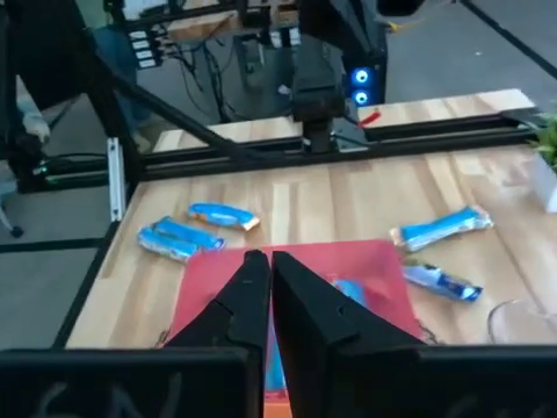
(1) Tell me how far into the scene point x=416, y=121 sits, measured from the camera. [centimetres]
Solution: 74.8 cm
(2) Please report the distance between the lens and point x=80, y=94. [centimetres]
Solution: 320.0 cm
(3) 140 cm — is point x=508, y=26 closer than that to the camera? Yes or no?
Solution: no
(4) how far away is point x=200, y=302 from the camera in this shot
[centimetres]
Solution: 48.8 cm
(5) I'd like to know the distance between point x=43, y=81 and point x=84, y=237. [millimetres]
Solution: 1745 mm
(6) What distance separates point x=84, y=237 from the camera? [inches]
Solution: 74.0 in
